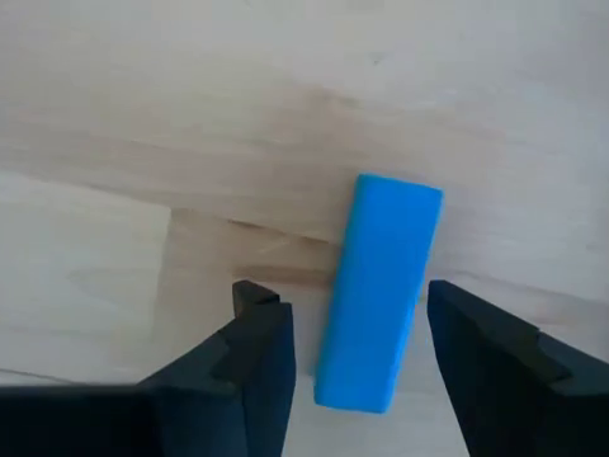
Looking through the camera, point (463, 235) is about 137mm away.
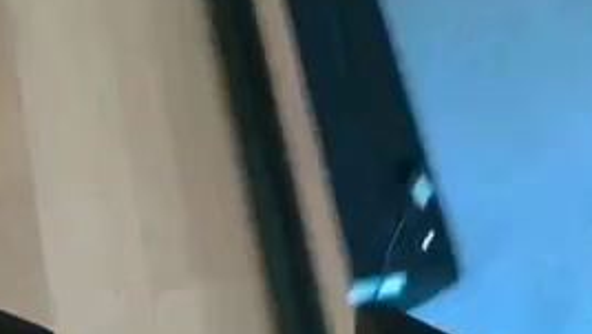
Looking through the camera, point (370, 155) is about 727mm away.
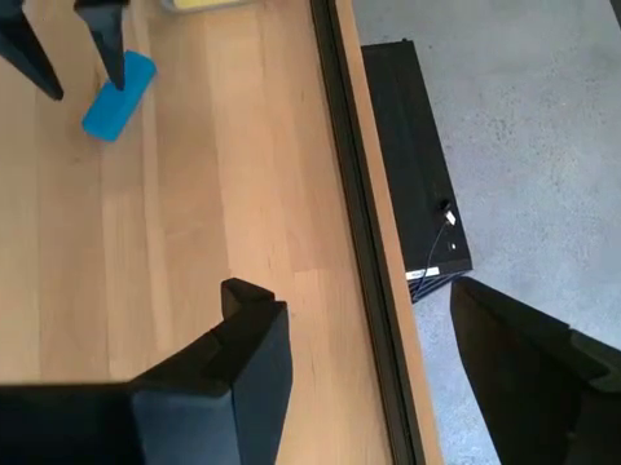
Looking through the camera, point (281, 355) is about 92mm away.
